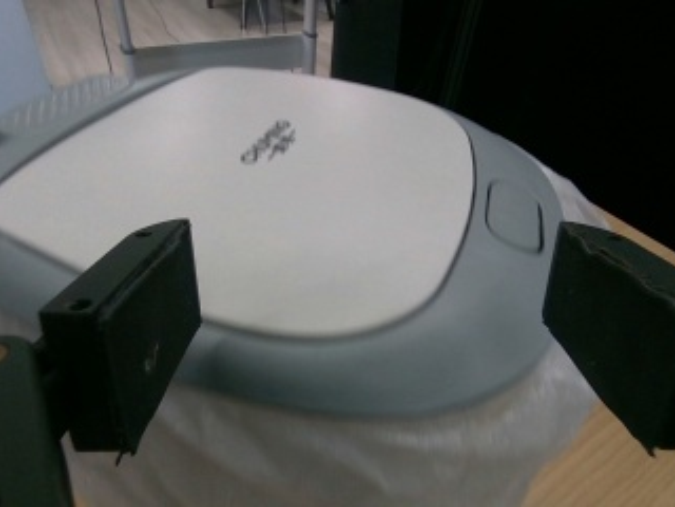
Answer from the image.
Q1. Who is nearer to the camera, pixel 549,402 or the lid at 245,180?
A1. pixel 549,402

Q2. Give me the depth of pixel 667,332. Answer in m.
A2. approx. 0.070 m

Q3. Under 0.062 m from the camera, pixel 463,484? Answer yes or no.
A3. no

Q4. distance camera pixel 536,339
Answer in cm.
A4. approx. 12.6 cm

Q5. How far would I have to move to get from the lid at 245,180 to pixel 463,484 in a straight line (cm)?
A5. approx. 11.5 cm

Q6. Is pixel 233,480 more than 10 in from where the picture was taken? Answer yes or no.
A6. no

